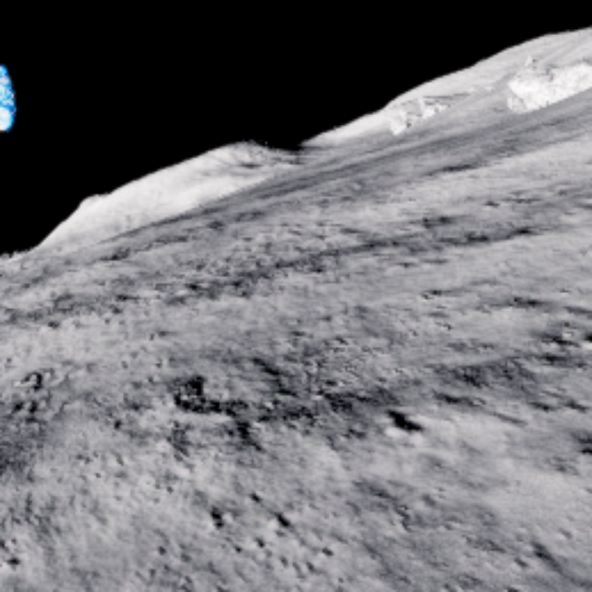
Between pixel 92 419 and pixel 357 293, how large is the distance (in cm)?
1131

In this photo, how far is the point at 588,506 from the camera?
14.0 m

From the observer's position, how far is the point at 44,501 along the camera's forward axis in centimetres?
1977

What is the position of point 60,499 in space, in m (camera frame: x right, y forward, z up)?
(-6.22, 19.65, -5.23)

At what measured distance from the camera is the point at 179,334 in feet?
104

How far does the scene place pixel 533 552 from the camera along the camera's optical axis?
13220mm

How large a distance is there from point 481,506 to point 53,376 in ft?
72.0

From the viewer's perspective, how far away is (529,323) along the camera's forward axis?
22103 mm

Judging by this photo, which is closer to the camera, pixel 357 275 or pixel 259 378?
pixel 259 378

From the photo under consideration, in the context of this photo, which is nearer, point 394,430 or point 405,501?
point 405,501

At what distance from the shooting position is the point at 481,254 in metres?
29.6

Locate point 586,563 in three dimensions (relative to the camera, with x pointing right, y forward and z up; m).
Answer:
(4.62, 12.69, -4.20)

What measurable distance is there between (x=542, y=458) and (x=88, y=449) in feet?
43.2

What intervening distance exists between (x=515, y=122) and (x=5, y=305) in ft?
162

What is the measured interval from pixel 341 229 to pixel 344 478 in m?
27.7

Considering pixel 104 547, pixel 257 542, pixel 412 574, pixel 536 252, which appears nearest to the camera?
pixel 412 574

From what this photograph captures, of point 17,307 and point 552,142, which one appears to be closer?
point 552,142

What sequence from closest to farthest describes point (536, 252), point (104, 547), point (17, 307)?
point (104, 547)
point (536, 252)
point (17, 307)

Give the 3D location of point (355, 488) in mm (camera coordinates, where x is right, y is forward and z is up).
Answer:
(1221, 16430, -4017)

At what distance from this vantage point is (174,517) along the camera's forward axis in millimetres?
17192

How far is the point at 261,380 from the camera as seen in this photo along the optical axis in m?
23.7

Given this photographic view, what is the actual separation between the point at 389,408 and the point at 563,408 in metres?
4.25

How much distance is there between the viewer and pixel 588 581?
12305mm
